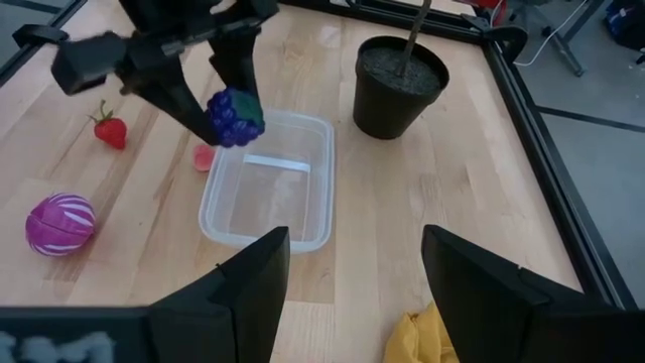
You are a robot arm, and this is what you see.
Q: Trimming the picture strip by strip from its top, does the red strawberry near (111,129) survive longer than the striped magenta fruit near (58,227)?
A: no
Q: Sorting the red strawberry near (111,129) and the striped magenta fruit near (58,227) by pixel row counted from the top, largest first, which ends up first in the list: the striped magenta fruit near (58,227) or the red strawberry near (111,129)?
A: the striped magenta fruit
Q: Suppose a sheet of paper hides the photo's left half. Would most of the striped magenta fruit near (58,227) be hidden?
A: yes
